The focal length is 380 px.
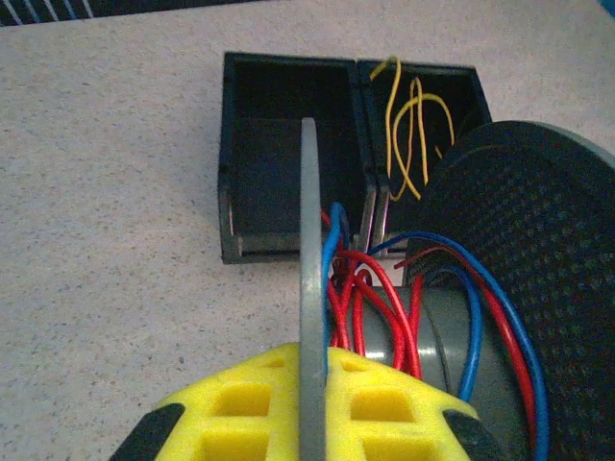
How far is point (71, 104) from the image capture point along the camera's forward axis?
1.240 feet

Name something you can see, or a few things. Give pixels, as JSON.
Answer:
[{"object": "yellow cable", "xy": [421, 125]}]

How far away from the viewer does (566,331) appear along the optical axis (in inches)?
3.67

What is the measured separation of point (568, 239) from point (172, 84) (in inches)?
16.16

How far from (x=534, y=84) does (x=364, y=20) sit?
0.781 feet

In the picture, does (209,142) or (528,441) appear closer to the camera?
(528,441)

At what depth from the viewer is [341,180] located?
36.5 centimetres

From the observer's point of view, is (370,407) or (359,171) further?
(359,171)

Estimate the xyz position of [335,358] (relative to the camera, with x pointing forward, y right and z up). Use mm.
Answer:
(82, 6, -28)

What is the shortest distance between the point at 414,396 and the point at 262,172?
0.321 metres

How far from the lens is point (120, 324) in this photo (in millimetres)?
298

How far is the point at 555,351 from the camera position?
9.7 cm

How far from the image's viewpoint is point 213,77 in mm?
417

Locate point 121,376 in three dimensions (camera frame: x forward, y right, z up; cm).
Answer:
(28.3, -14.2, -11.2)

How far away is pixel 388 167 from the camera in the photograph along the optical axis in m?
0.300

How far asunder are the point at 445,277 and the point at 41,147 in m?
0.382

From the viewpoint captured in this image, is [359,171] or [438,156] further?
[438,156]

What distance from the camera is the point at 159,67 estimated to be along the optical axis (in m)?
0.413
